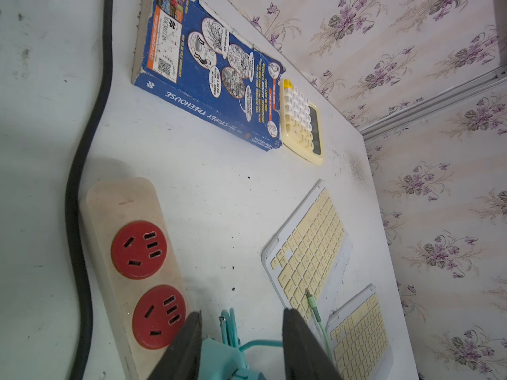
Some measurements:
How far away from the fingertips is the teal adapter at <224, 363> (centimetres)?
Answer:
Around 4.8 centimetres
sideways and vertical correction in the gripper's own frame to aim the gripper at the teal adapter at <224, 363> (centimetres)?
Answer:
1.2 centimetres left, 4.6 centimetres down
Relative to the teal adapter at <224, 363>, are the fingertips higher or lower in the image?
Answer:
Higher
